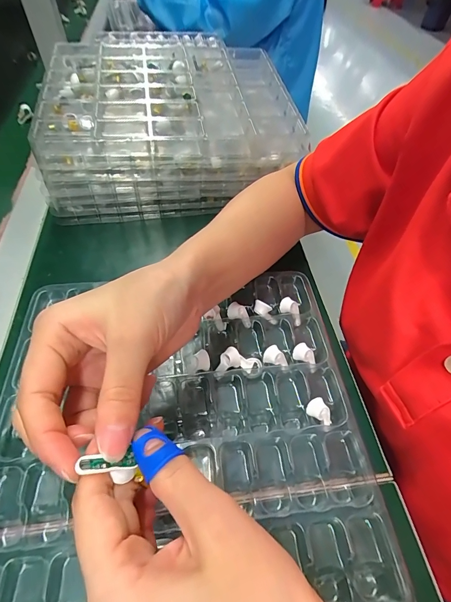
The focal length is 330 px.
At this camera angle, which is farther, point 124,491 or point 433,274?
point 433,274

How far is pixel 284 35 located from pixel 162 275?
95.4 centimetres

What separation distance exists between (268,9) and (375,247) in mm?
826

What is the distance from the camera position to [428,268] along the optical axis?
0.212m

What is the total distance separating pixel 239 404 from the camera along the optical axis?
25.5 cm

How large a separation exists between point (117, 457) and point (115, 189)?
0.316m

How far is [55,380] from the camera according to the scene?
0.511ft

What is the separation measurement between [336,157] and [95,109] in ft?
0.955

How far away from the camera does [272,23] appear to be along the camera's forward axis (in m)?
0.818

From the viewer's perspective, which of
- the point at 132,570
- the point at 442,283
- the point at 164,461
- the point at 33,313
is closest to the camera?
the point at 132,570

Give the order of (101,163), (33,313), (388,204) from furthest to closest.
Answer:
(101,163) > (33,313) > (388,204)

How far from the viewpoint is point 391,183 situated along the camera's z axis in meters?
0.246

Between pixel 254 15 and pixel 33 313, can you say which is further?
pixel 254 15

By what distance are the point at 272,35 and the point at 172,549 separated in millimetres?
1054

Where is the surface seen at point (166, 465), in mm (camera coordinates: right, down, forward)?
(-25, 68, 139)

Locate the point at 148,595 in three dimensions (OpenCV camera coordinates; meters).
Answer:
(-0.025, 0.097, 0.110)

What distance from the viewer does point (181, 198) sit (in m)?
0.401

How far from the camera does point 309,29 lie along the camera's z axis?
86.5 centimetres

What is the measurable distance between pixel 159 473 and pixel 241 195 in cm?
24.7

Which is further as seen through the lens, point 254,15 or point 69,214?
point 254,15

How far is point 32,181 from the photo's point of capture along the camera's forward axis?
1.147 ft

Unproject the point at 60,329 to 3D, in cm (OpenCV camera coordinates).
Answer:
(-8.1, 1.4, 16.4)

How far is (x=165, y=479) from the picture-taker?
135 mm
